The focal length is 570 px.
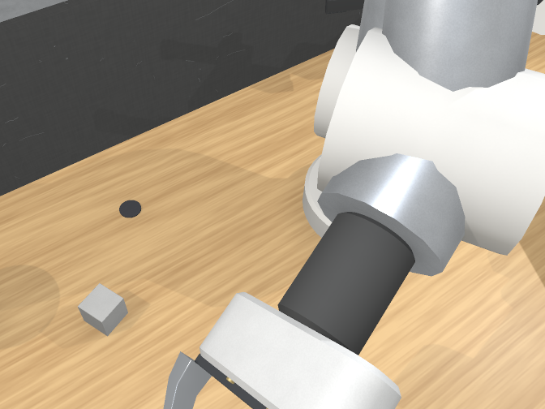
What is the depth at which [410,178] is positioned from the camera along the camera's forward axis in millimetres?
295

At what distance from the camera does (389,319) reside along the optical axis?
559 millimetres

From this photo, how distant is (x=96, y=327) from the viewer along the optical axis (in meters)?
0.532

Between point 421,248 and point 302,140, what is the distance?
41.6 cm

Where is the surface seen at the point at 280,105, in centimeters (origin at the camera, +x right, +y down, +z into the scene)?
(1.0, -12.8, 74.1)

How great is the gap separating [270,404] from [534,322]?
0.389 m

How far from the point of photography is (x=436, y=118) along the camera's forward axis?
294mm

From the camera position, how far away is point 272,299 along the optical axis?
1.857 ft

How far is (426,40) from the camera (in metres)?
0.296

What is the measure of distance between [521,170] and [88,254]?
441 mm

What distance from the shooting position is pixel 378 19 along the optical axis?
16.55 inches

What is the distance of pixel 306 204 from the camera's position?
0.612 metres

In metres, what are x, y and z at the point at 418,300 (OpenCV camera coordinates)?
(0.145, 0.096, 0.573)

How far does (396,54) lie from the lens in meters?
0.310

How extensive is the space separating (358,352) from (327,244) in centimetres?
5.9

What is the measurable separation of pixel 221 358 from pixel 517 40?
227 millimetres

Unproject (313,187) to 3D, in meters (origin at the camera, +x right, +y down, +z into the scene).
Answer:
(0.044, -0.018, 0.612)
